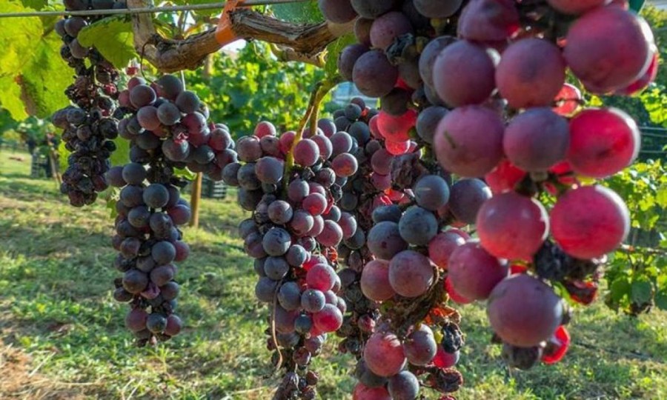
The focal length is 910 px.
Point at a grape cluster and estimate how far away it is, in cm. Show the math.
Position in the image: (158, 195)
Edges: (142, 344), (171, 75)
Size in the image = √((171 - 142)² + (344 - 75)²) = 271 px
Actual size ≈ 22.0 cm
Depth = focal length × actual size / size in the image = 910 × 22.0 / 271 = 73.9 cm
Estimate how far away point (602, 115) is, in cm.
39.8
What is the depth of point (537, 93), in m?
0.397
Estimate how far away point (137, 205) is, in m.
0.737
